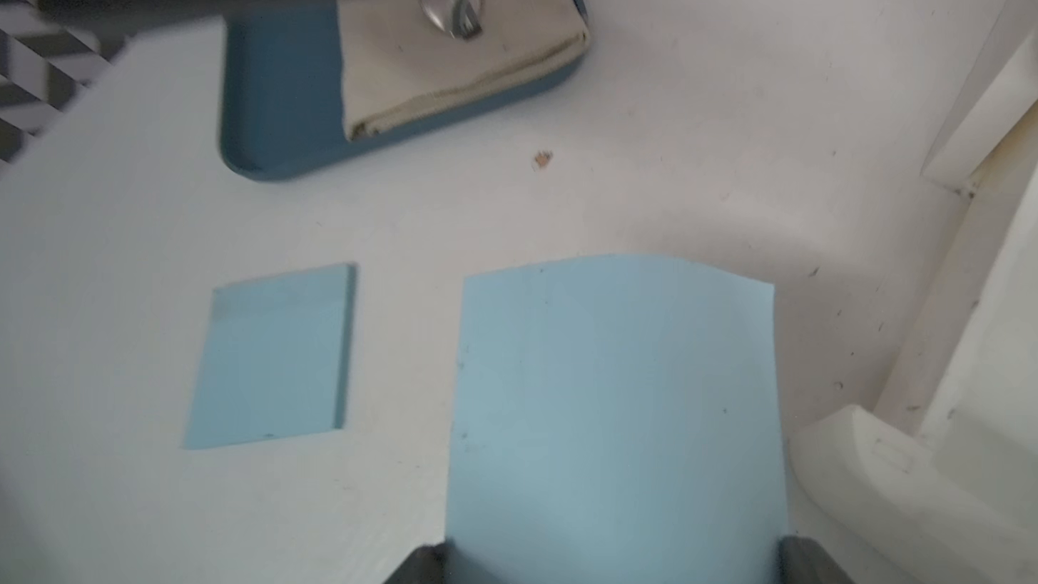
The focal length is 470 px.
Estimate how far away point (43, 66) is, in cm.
33.1
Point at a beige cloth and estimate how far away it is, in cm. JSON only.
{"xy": [412, 72], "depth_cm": 27.0}
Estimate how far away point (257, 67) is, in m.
0.31
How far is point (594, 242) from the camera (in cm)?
22.9
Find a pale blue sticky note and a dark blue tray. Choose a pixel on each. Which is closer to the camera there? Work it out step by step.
Pale blue sticky note: at (274, 360), depth ≈ 23.7 cm
Dark blue tray: at (284, 137), depth ≈ 28.4 cm
Comparison: 23.7 < 28.4
Closer to the camera: pale blue sticky note
